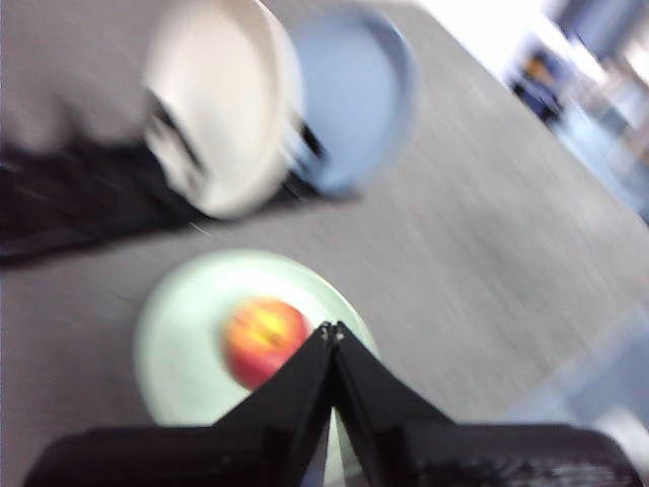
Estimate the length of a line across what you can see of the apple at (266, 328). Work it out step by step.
Real span ≈ 6.8 cm
Edge pixels: (229, 368), (289, 305)
Apparent span = √((289 − 229)² + (368 − 305)²) = 87 px
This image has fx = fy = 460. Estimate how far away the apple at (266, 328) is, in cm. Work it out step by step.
Depth = focal length × real span / apparent span = 460 × 6.8 / 87 = 36.0 cm
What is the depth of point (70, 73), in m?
0.556
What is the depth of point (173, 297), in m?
0.403
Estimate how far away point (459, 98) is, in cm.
87.9
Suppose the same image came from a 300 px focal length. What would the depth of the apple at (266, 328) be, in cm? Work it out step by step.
Depth = focal length × real span / apparent span = 300 × 6.8 / 87 = 23.4 cm
